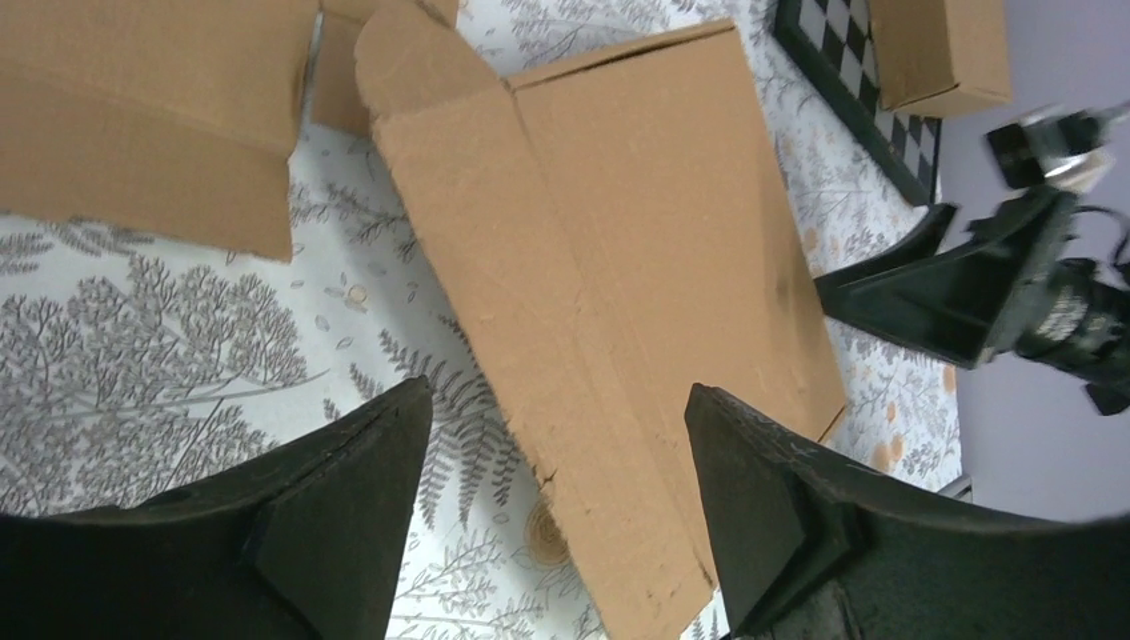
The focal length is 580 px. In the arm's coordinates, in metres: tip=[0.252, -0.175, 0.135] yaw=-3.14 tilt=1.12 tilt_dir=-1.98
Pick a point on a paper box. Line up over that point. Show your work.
Paper box: at (151, 87)
Going straight down, the gripper lands at: (374, 390)
Gap right in the picture ≈ -0.086 m
Gap up in the picture ≈ 0.107 m
Picture right, in the arm's axes = (cos(yaw), sin(yaw)) = (cos(-3.14), sin(-3.14)) = (-1.000, -0.002)
Picture up, in the arm's axes = (-sin(yaw), cos(yaw)) = (0.002, -1.000)
Move = gap right × picture right + gap up × picture up = -0.086 × (-1.000, -0.002) + 0.107 × (0.002, -1.000) = (0.086, -0.107) m
Goal = tip + move = (0.252, -0.175) + (0.086, -0.107) = (0.338, -0.282) m
Distance to move = √(0.086² + (-0.107)²) = 0.137 m
Lined up to begin with (within 0.02 m)? 0.137 ≥ 0.02, so no
